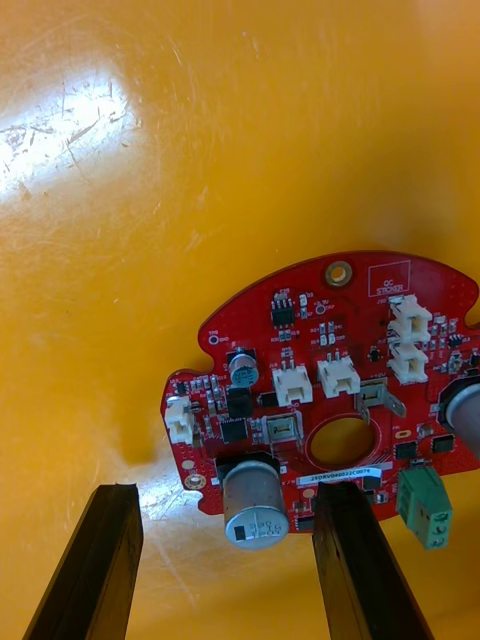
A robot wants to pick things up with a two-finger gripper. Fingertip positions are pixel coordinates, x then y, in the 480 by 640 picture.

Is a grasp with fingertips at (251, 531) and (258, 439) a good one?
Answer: Yes

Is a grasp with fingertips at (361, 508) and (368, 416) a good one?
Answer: No

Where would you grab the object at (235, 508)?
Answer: [[180, 500], [321, 476]]

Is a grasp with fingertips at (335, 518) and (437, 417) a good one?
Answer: No

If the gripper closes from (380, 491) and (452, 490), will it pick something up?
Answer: Yes

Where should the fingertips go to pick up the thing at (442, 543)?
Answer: [[363, 495], [465, 494]]

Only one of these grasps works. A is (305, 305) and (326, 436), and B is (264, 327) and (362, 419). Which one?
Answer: A

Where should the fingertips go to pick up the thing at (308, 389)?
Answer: [[310, 325], [314, 423]]

